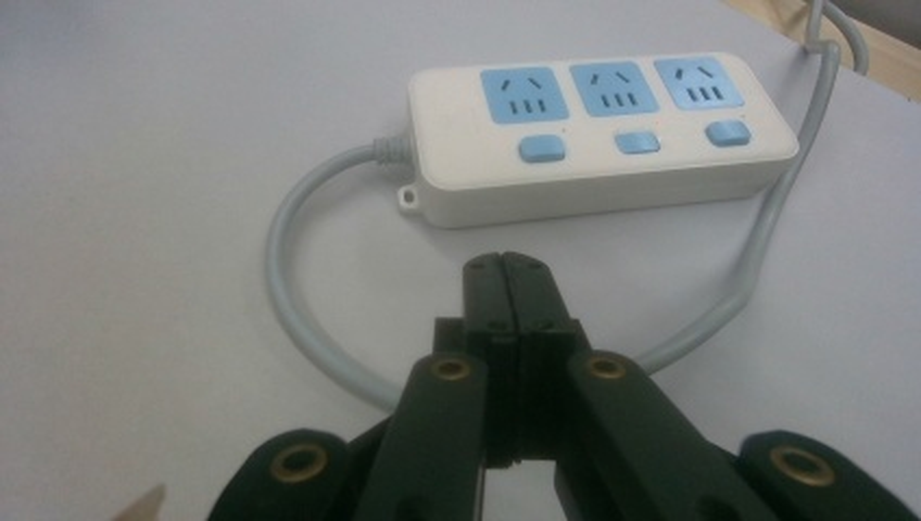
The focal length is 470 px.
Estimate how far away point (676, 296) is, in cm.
19.8
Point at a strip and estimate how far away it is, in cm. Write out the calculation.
Location: (598, 135)
Edges: (414, 150), (787, 125)
Apparent span = sqrt((787 - 414)^2 + (150 - 125)^2) = 374 px
True span: about 16.6 cm
Depth = focal length * true span / apparent span = 470 * 16.6 / 374 = 20.9 cm
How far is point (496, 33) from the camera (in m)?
0.274
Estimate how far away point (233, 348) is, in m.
0.176
